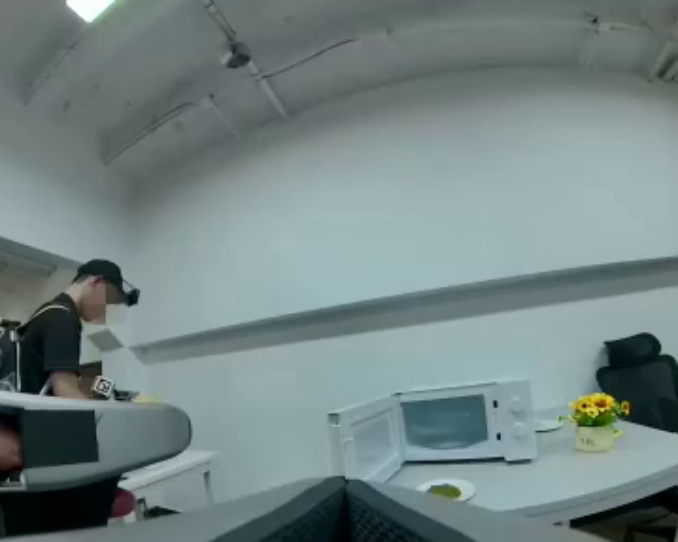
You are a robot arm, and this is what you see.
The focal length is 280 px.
**Out of the microwave at (x=454, y=420) and the point at (x=133, y=225), which one is the farther away?**
point at (x=133, y=225)

**Find the depth of the point at (x=357, y=161). In feet, please.**
6.1

**What's the difference between how far the point at (x=203, y=329) is and how far the point at (x=546, y=382) is from the camera? In feet, please.**
1.9

**Can you measure the point at (x=520, y=276) to the microwave at (x=454, y=420)? In feet, please.**
3.1

**Is the point at (x=520, y=276) located more distant from the camera compared to the point at (x=216, y=272)?**
No

**How far are the point at (x=546, y=382) and the point at (x=357, y=161) from each other? In feet, please.**
5.7

**From this vantage point, how far off is the point at (x=325, y=440)? In feet, please.**
4.9

